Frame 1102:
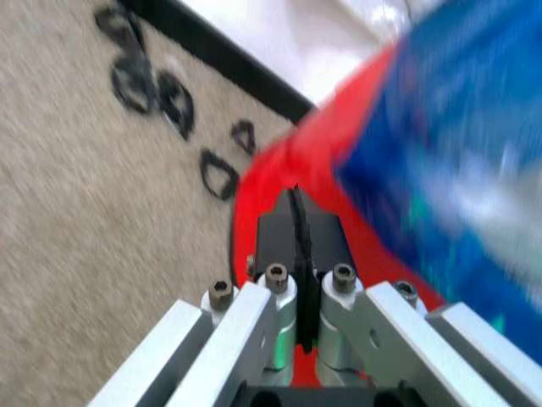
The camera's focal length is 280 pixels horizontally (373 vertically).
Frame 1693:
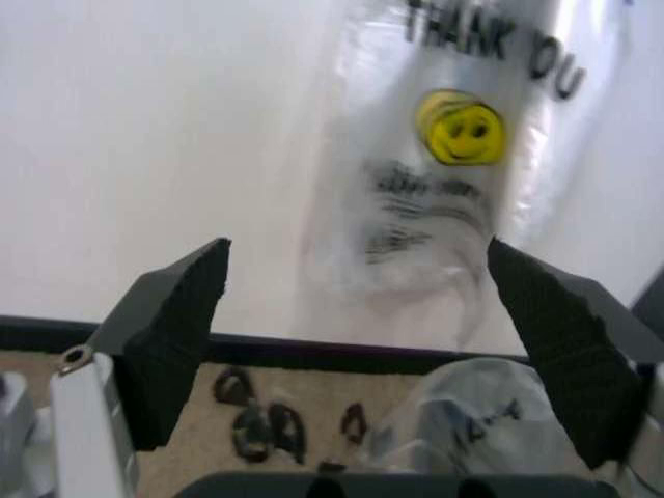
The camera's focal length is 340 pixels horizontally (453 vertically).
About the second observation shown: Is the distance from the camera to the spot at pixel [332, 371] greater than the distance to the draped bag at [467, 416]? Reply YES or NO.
YES

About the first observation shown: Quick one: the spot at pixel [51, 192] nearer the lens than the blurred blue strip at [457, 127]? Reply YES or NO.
NO

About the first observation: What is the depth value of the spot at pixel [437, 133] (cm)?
7.9 centimetres

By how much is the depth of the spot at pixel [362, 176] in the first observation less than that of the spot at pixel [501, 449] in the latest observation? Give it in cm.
20.6 centimetres

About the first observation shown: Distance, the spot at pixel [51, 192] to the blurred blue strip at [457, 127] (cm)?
32.5 centimetres

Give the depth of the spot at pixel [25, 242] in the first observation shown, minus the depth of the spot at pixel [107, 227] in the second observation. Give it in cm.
-18.1 centimetres

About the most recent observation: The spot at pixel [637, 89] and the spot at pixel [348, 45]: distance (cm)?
39.8 centimetres

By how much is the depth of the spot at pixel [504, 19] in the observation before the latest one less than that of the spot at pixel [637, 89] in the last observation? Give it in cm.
37.0 centimetres

